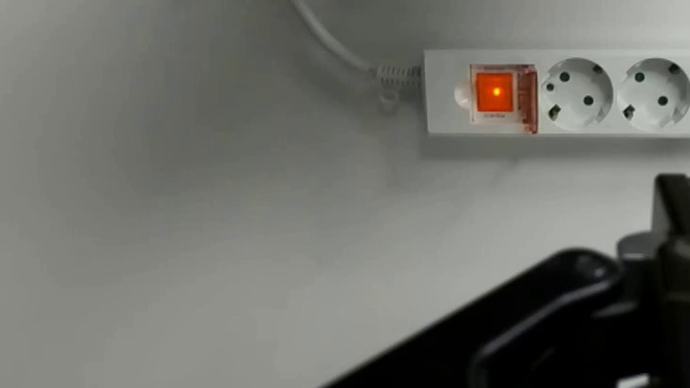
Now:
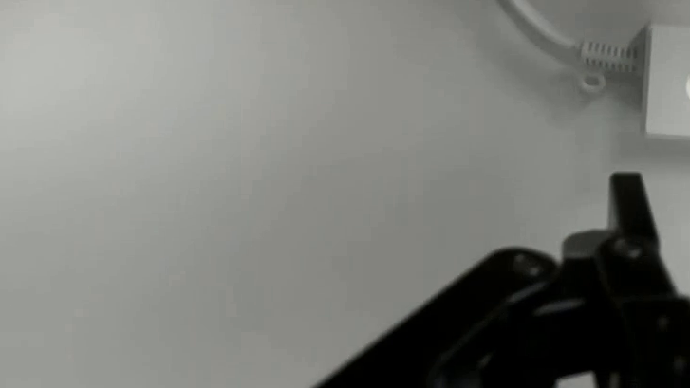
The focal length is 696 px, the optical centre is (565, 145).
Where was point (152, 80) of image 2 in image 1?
[9, 112]
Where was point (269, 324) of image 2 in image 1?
[127, 325]
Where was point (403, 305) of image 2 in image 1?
[249, 296]
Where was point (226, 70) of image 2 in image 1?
[78, 101]
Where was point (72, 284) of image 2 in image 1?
out of view
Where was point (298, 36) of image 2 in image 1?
[142, 69]
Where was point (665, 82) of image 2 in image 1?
[439, 92]
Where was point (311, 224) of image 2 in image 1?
[162, 231]
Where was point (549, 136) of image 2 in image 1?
[362, 141]
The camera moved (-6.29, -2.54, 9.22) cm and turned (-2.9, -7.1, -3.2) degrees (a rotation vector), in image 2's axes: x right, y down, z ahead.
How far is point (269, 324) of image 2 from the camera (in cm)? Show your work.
Match in image 1: (127, 325)
Lens distortion: small
Without the rotation = (127, 325) rotated by (2.9, 7.1, 3.2) degrees = (235, 257)
Parallax in y = 257 - 324 = -67 px
Pixels from centre = 257 - 145 = 112 px
Depth = (focal length * move down - pixels from centre * move ahead) / parallax = (696 * (-2.54) - 112 * 9.22) / (-67) = (-1767.84 - 1032.64) / (-67) = -2800.48 / (-67) = 41.8 cm
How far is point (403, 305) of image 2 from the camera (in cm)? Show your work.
Match in image 1: (249, 296)
Lens distortion: small
Without the rotation = (249, 296) rotated by (2.9, 7.1, 3.2) degrees = (344, 239)
Parallax in y = 239 - 305 = -66 px
Pixels from centre = 239 - 145 = 94 px
Depth = (focal length * move down - pixels from centre * move ahead) / parallax = (696 * (-2.54) - 94 * 9.22) / (-66) = (-1767.84 - 866.68) / (-66) = -2634.52 / (-66) = 39.9 cm
